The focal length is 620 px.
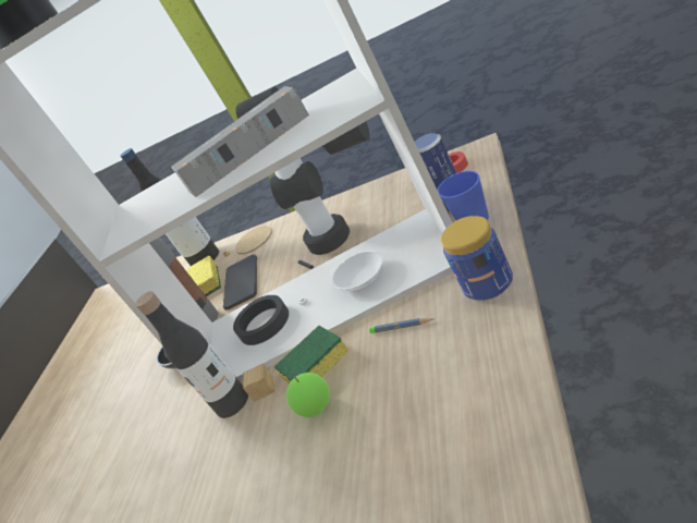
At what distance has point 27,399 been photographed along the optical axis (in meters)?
1.30

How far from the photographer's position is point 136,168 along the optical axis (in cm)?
128.0

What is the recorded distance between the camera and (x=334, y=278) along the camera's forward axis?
1.05 metres

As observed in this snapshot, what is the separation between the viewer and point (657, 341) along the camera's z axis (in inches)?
69.95

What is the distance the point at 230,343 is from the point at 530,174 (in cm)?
194.6

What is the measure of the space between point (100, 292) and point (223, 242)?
38.2cm

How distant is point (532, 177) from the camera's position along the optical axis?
267.2 centimetres

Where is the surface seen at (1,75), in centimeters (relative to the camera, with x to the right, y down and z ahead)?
(-49.0, -26.2, 85.2)

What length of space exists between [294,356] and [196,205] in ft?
0.89

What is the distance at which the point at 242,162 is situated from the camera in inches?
35.03

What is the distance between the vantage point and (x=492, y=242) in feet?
2.78

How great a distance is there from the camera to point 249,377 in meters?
0.94

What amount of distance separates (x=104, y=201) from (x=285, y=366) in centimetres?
39.2

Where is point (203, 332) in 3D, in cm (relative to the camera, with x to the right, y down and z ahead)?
(-26.0, 12.7, 109.9)

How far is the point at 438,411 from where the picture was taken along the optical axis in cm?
77.7

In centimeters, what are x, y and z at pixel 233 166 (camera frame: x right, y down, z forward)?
(-16.5, -13.6, 88.5)

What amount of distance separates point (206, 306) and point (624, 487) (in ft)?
3.51
